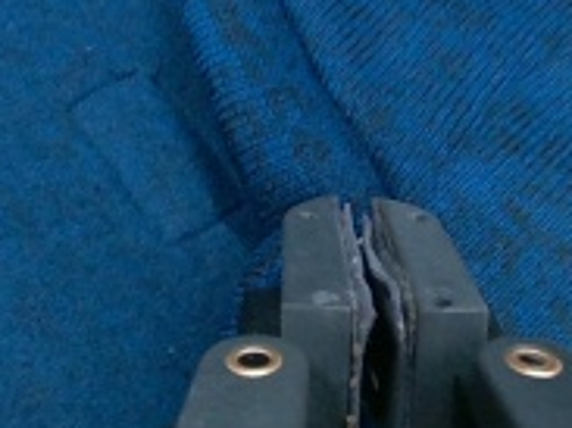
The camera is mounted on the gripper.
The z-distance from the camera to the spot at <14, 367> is 3.6 inches.
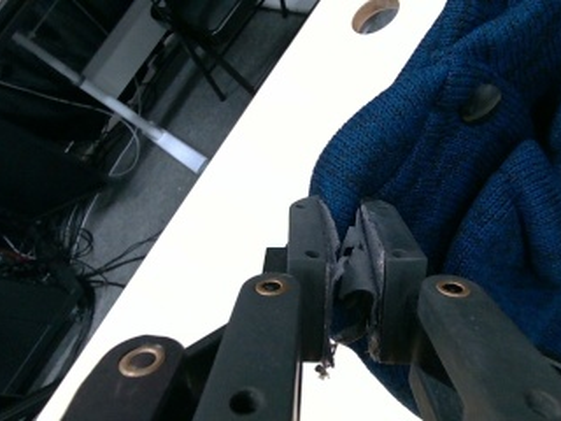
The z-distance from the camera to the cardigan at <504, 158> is 4.4 inches.
